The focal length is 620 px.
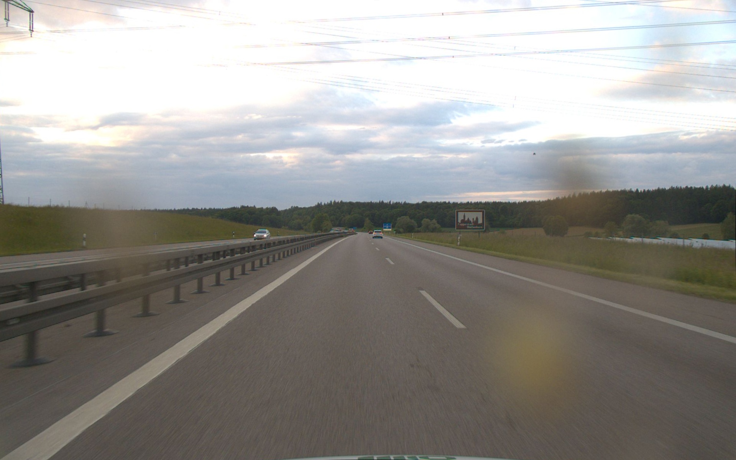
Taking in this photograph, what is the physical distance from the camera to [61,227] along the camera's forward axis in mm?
53551

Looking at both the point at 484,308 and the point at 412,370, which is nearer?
the point at 412,370

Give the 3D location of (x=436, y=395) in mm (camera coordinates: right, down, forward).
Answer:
(576, 1493, 5716)

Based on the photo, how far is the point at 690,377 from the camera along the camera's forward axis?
6639 millimetres

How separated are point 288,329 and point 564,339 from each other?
4066 millimetres

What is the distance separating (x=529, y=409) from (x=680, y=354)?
11.8 feet

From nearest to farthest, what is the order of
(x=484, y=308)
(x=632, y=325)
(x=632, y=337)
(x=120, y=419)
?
(x=120, y=419), (x=632, y=337), (x=632, y=325), (x=484, y=308)

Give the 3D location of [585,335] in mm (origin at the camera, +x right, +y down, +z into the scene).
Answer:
(3146, 1544, 9187)

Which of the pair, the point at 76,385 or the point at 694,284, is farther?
the point at 694,284

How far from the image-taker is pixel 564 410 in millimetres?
5435

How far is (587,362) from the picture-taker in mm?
7359

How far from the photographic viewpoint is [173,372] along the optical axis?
6.57 meters

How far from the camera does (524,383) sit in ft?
20.5

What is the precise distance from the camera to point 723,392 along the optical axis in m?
5.93

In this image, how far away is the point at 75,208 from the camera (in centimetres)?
7335

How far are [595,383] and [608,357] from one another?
1399mm

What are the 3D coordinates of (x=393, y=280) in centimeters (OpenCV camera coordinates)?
(59, 156, 1871)

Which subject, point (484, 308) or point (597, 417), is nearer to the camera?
point (597, 417)

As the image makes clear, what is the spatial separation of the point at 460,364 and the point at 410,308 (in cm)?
503

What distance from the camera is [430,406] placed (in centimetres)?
540

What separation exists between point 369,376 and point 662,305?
9.20 meters

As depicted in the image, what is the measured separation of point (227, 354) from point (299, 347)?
975 mm

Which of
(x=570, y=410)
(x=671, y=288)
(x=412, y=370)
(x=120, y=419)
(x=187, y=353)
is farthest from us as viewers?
(x=671, y=288)
